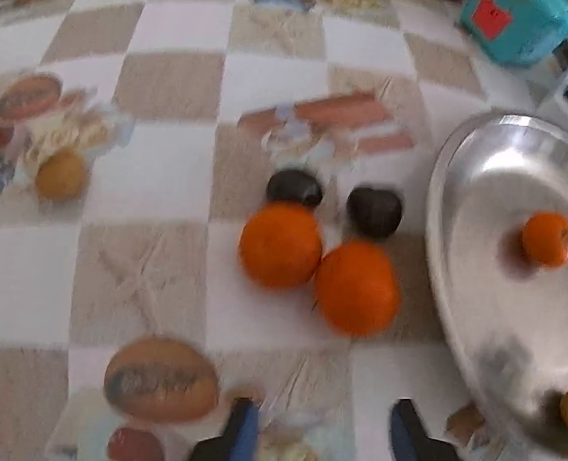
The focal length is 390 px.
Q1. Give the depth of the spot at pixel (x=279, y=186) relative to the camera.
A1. 18.2 cm

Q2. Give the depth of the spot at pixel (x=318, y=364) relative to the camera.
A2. 16.9 cm

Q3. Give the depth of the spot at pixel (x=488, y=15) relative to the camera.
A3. 27.8 cm

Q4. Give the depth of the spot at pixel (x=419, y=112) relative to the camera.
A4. 24.4 cm

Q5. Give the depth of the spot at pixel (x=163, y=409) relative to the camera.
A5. 15.0 cm

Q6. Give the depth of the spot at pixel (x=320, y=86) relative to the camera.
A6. 23.7 cm

